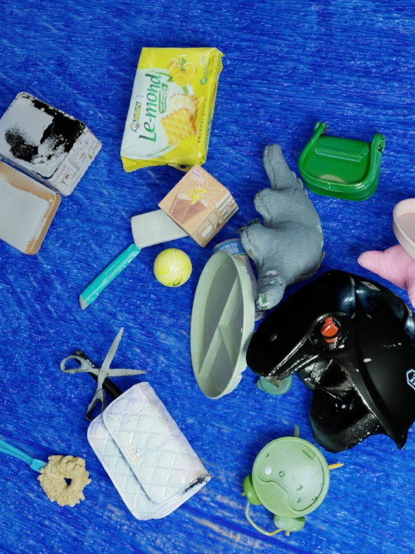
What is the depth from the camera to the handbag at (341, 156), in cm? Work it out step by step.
Opposite edges: (298, 157), (380, 174)
Actual size across the line of sight ≈ 13.6 cm
Size in pixels = √((380 - 298)² + (174 - 157)²) = 84 px
Focal length ≈ 710 px
Depth = focal length × actual size / size in pixels = 710 × 13.6 / 84 = 115.0 cm
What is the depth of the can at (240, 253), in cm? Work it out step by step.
Opposite edges: (223, 241), (267, 313)
Actual size across the line of sight ≈ 13.9 cm
Size in pixels = √((267 - 223)² + (313 - 241)²) = 84 px
Depth = focal length × actual size / size in pixels = 710 × 13.9 / 84 = 117.5 cm
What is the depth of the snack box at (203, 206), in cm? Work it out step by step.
Opposite edges: (176, 184), (222, 227)
Actual size across the line of sight ≈ 10.5 cm
Size in pixels = √((222 - 176)² + (227 - 184)²) = 63 px
Depth = focal length × actual size / size in pixels = 710 × 10.5 / 63 = 118.3 cm
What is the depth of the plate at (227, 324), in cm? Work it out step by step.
Opposite edges: (231, 253), (213, 399)
Actual size across the line of sight ≈ 22.7 cm
Size in pixels = √((231 - 213)² + (399 - 253)²) = 147 px
Depth = focal length × actual size / size in pixels = 710 × 22.7 / 147 = 109.6 cm
